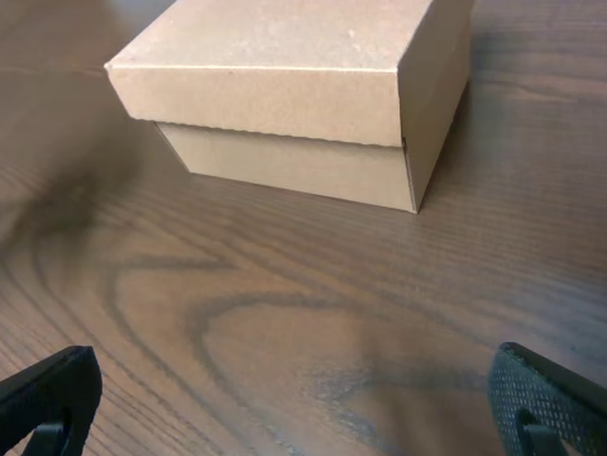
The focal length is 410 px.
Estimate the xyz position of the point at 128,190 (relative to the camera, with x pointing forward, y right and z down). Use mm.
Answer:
(355, -154, -33)

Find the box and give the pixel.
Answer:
(285, 104)

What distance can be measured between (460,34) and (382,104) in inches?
4.45

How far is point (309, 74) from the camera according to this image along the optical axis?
19.1cm

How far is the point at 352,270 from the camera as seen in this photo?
0.241m

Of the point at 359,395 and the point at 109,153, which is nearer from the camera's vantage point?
the point at 359,395

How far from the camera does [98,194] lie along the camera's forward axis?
1.196 ft

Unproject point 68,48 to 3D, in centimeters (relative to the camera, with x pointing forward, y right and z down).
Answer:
(61.1, -35.9, -27.4)

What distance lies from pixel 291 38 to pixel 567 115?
180mm

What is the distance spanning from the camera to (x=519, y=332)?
19.5 centimetres

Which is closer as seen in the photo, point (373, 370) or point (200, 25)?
point (373, 370)

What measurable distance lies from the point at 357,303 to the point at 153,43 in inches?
7.97

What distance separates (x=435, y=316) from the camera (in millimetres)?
211

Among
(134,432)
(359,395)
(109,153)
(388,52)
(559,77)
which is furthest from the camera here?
(109,153)

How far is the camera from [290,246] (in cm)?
26.6

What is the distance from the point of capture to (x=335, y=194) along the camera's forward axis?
0.901 feet

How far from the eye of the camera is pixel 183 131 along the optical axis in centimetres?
28.7

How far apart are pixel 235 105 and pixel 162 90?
0.175ft
